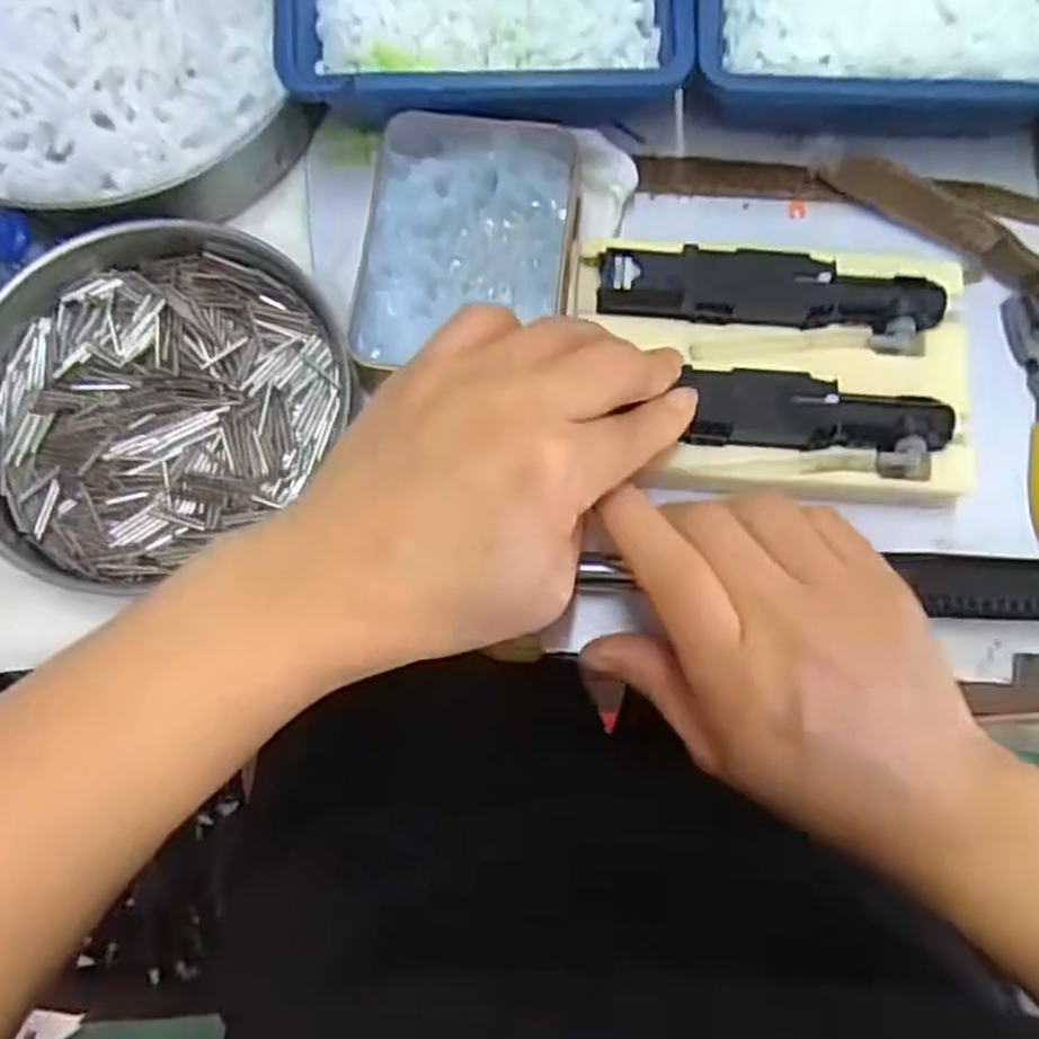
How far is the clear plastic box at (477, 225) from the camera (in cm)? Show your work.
Edge pixels: (400, 113), (400, 365)
Physical size ≈ 9.3 cm
Size in pixels = 365 - 113 = 252 px
Focal length ≈ 820 px
Distance from the camera = focal length · physical size / size in pixels = 820 · 9.3 / 252 = 30.3 cm
